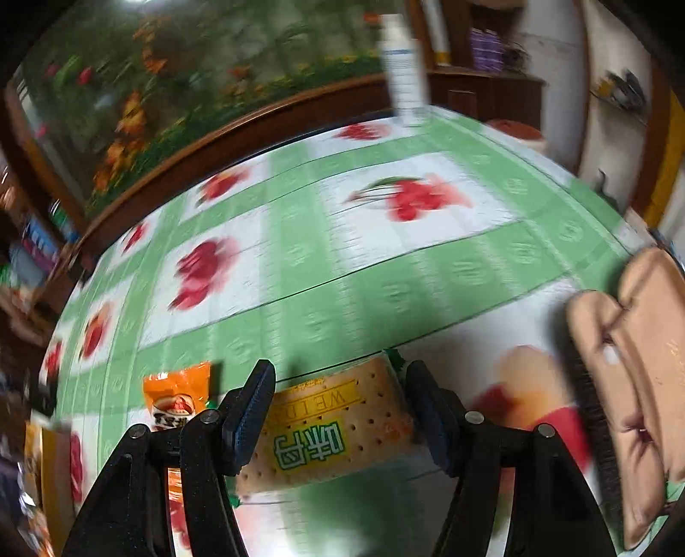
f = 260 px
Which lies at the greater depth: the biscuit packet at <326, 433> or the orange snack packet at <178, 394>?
That would be the orange snack packet.
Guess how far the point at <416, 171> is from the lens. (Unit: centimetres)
The depth is 23 centimetres.
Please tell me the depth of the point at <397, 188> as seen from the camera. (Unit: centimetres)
It's roughly 22 centimetres from the lens.
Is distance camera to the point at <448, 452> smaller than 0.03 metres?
No.
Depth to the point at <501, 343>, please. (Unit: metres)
Roughly 0.12 metres.
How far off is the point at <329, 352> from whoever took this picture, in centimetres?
14 centimetres from the camera.
